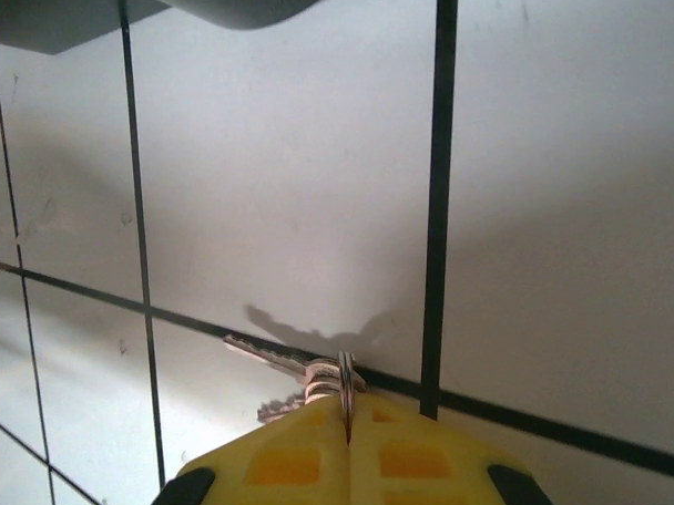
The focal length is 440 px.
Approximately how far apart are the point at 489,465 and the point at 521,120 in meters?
0.054

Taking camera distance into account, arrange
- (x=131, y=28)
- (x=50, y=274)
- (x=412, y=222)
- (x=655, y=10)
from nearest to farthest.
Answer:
(x=655, y=10) < (x=412, y=222) < (x=131, y=28) < (x=50, y=274)

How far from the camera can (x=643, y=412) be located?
0.068 metres

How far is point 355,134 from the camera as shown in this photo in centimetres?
9.1

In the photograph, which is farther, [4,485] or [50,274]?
[4,485]

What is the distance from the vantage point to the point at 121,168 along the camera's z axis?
142 millimetres

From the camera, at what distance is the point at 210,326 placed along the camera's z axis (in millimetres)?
127

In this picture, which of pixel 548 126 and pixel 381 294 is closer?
pixel 548 126

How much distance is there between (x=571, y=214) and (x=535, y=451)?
43mm

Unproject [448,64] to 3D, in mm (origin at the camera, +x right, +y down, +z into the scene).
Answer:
(20, -33, 78)

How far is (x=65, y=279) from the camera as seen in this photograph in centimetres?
17.6

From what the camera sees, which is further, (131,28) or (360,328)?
(131,28)

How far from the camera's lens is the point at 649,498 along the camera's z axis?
70 millimetres

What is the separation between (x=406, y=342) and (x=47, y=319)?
6.93 inches

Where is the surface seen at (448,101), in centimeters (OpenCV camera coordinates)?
(2.0, -2.7, 7.9)

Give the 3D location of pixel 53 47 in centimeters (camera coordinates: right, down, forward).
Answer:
(-9.5, -6.9, 14.6)

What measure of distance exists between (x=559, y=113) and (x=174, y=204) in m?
0.102

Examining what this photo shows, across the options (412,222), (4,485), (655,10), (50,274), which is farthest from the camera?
(4,485)

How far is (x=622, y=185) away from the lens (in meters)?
0.066

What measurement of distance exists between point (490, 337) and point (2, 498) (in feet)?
1.095

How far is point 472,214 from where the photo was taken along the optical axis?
79 mm

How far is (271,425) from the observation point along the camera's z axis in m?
0.077
